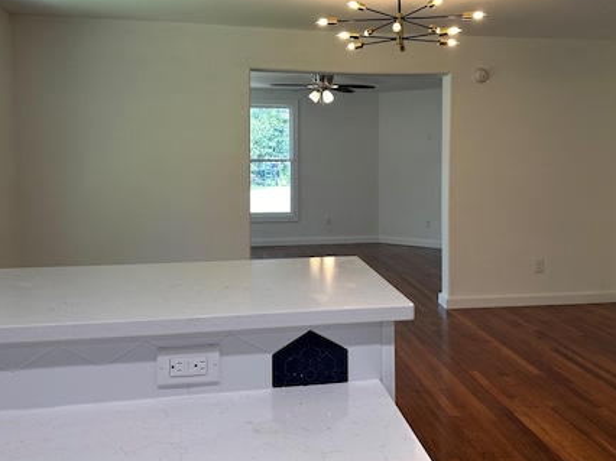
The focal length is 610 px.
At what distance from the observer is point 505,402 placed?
3.28 meters

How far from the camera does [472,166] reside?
5152mm

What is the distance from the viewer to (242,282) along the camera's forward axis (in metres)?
1.45

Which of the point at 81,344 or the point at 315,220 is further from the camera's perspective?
the point at 315,220

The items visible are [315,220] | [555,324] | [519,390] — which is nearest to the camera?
[519,390]

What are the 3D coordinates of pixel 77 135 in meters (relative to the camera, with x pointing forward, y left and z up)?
(4.84, 1.76, 0.74)

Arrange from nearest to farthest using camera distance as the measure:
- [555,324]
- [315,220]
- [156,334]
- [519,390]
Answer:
[156,334] < [519,390] < [555,324] < [315,220]

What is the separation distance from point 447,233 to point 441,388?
1961 mm

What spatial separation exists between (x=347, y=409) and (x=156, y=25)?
4288 millimetres

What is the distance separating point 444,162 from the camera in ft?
17.1

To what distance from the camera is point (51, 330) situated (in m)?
1.13

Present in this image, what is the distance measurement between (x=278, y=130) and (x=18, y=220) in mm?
4737

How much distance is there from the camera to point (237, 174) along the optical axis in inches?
196

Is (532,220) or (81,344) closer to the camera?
(81,344)

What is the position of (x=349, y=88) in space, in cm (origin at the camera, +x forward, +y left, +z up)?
(722, -50, 171)

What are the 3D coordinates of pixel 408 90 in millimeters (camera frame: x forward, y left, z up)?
(8625, -1459, 2037)

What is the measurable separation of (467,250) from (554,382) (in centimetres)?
185

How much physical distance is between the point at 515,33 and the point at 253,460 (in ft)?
15.5

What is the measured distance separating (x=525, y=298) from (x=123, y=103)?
148 inches

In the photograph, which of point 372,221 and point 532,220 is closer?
point 532,220

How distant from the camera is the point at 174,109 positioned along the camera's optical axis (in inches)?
192

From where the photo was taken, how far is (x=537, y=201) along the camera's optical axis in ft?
17.2

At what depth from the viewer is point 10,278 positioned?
1.55 metres
